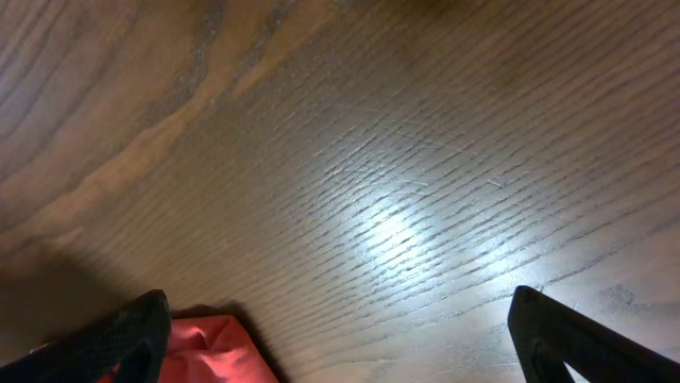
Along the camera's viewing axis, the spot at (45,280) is 9.5 in out.
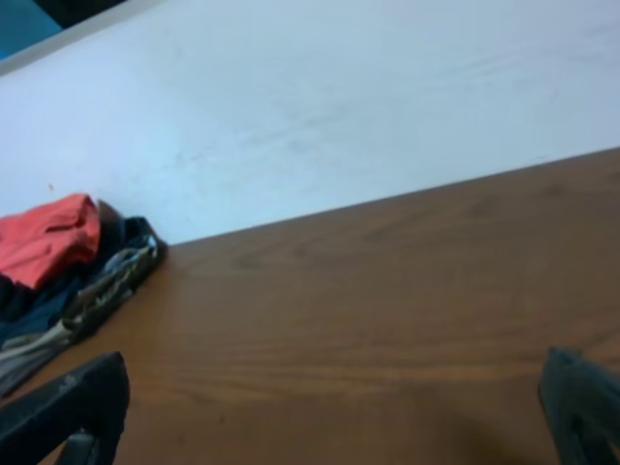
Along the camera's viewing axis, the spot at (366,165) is 23.2 in out.
